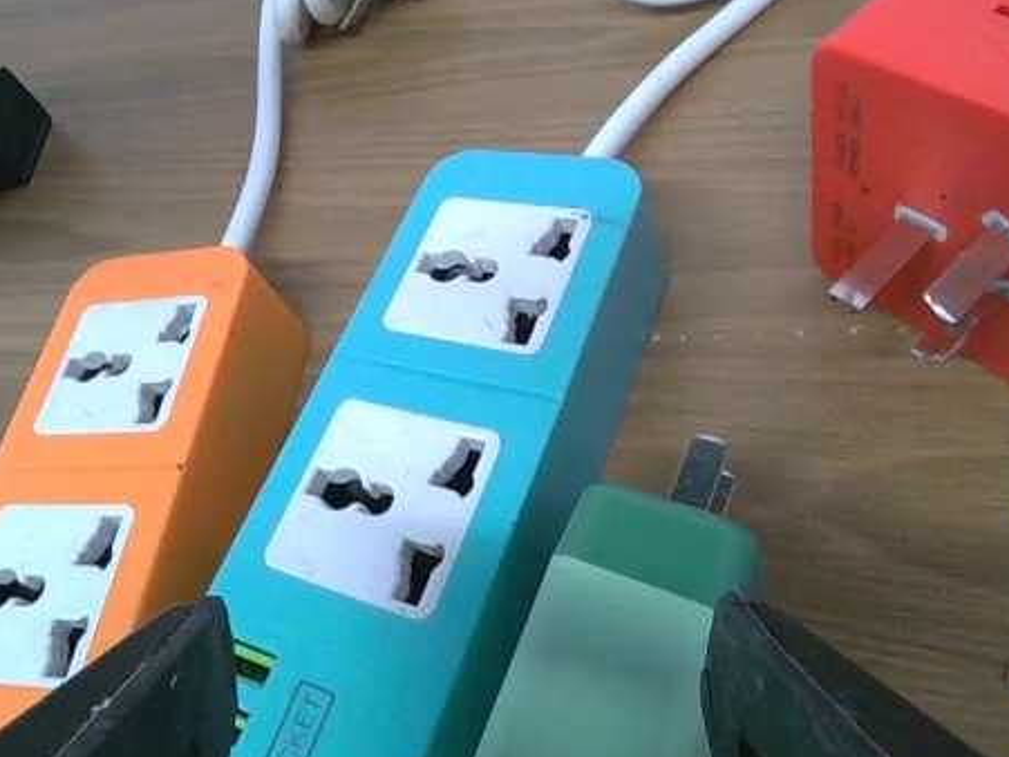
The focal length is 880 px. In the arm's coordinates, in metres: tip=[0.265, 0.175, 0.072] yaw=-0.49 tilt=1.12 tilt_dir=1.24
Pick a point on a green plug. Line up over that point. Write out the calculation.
Green plug: pixel (593, 746)
Going straight down, the gripper lands at: (527, 707)
Error right in the image: about 0.008 m
Error up in the image: about -0.005 m
Image right, in the arm's axes = (cos(yaw), sin(yaw)) = (cos(-0.49), sin(-0.49)) = (0.882, -0.471)
Image up, in the arm's axes = (-sin(yaw), cos(yaw)) = (0.471, 0.882)
Move = error right * image right + error up * image up = 0.008 * (0.882, -0.471) + (-0.005) * (0.471, 0.882) = (0.005, -0.008) m
Target = tip + move = (0.265, 0.175) + (0.005, -0.008) = (0.270, 0.167) m
Length of the move = sqrt(0.005^2 + (-0.008)^2) = 0.009 m
Lined up before moving (within 0.02 m)? 0.009 < 0.02, so yes
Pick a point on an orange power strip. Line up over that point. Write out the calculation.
Orange power strip: pixel (153, 417)
Going straight down, the gripper lands at: (527, 707)
Error right in the image: about -0.080 m
Error up in the image: about 0.067 m
Image right, in the arm's axes = (cos(yaw), sin(yaw)) = (cos(-0.49), sin(-0.49)) = (0.882, -0.471)
Image up, in the arm's axes = (-sin(yaw), cos(yaw)) = (0.471, 0.882)
Move = error right * image right + error up * image up = -0.080 * (0.882, -0.471) + 0.067 * (0.471, 0.882) = (-0.039, 0.097) m
Target = tip + move = (0.265, 0.175) + (-0.039, 0.097) = (0.226, 0.272) m
Length of the move = sqrt((-0.039)^2 + 0.097^2) = 0.105 m
Lined up before moving (within 0.02 m)? 0.105 >= 0.02, so no
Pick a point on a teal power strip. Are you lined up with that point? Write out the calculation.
Teal power strip: pixel (385, 563)
Going straight down, the gripper lands at: (527, 707)
Error right in the image: about -0.025 m
Error up in the image: about 0.028 m
Image right, in the arm's axes = (cos(yaw), sin(yaw)) = (cos(-0.49), sin(-0.49)) = (0.882, -0.471)
Image up, in the arm's axes = (-sin(yaw), cos(yaw)) = (0.471, 0.882)
Move = error right * image right + error up * image up = -0.025 * (0.882, -0.471) + 0.028 * (0.471, 0.882) = (-0.009, 0.036) m
Target = tip + move = (0.265, 0.175) + (-0.009, 0.036) = (0.256, 0.211) m
Length of the move = sqrt((-0.009)^2 + 0.036^2) = 0.037 m
Lined up (within 0.02 m)? 0.037 >= 0.02, so no
